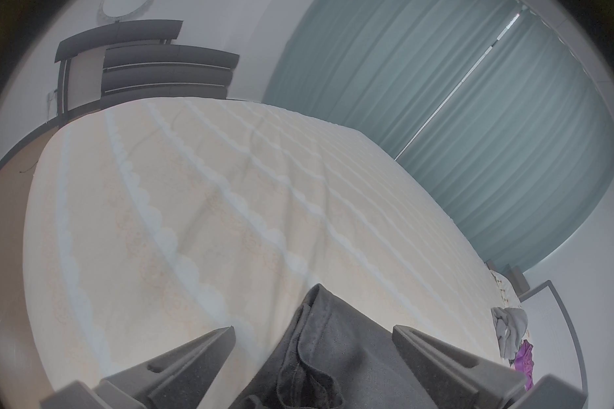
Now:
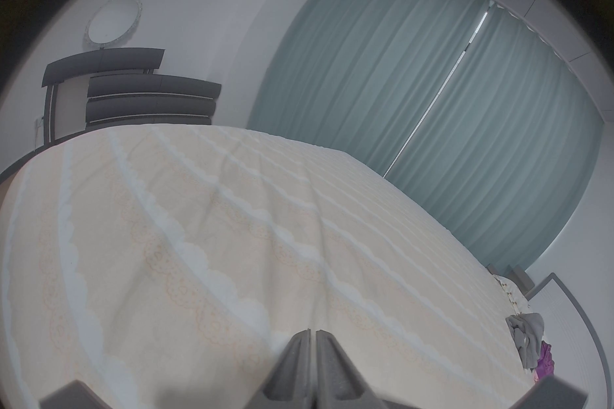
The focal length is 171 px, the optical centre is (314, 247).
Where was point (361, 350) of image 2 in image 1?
[345, 277]
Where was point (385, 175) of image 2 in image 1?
[396, 158]
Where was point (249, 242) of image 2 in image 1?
[275, 197]
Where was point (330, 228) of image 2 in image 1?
[334, 196]
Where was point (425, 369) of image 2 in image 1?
[395, 308]
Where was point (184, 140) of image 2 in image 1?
[216, 114]
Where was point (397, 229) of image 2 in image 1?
[394, 206]
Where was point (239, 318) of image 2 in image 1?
[268, 240]
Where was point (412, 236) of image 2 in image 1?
[408, 214]
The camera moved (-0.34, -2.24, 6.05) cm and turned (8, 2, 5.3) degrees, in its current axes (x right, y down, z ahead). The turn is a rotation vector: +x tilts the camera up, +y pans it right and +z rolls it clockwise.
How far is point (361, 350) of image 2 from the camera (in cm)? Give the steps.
Same point in image 1: (345, 277)
Lens distortion: too large to triangulate
Depth: about 11.0 cm
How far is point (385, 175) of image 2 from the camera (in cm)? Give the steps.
Same point in image 1: (396, 158)
Lens distortion: too large to triangulate
Depth: about 130.1 cm
